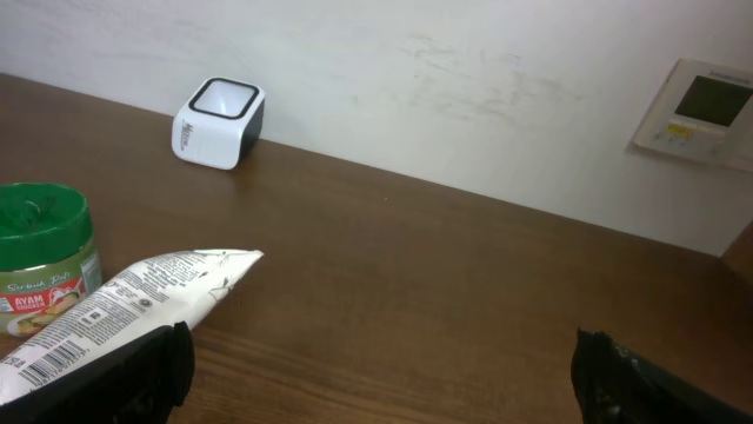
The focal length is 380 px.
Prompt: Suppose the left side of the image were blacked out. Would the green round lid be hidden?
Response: yes

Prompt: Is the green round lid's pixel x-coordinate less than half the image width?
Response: yes

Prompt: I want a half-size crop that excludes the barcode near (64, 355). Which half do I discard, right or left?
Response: left

